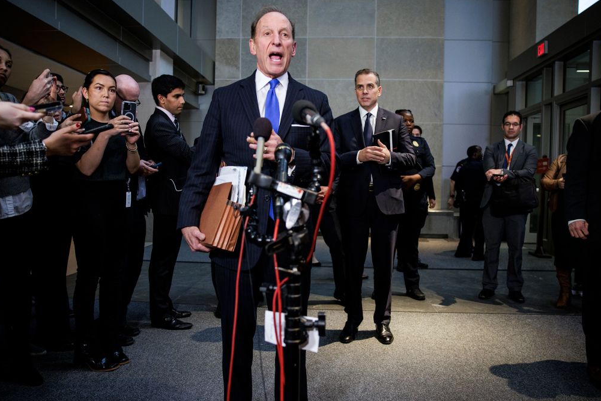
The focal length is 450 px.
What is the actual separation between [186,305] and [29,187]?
1819 millimetres

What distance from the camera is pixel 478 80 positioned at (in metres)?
9.29

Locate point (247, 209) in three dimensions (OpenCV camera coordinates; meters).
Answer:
(-0.16, 0.03, 1.40)

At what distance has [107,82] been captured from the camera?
2506 mm

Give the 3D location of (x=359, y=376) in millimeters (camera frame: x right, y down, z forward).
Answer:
(328, 971, 2517)

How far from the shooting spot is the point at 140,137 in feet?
9.53

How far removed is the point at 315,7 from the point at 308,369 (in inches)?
320

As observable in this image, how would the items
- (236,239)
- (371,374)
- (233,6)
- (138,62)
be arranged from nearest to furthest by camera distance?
1. (236,239)
2. (371,374)
3. (138,62)
4. (233,6)

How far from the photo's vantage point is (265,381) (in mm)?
2464

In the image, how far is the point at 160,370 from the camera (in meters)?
2.55

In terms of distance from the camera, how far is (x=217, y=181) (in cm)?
164

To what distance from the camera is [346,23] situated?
9139mm

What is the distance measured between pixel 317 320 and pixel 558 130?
7.25 metres

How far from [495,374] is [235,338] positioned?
1685 mm

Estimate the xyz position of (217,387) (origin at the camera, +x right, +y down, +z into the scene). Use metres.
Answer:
(-0.43, 0.97, 2.35)

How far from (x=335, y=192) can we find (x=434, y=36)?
6.82 metres

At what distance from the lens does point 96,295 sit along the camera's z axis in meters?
4.19

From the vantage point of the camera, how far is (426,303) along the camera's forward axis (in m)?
4.15

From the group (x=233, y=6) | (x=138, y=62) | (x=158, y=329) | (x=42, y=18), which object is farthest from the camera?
(x=233, y=6)

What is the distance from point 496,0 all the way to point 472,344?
8.36m

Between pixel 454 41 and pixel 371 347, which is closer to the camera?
pixel 371 347

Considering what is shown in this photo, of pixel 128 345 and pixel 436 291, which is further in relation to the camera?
pixel 436 291

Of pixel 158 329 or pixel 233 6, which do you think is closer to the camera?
pixel 158 329
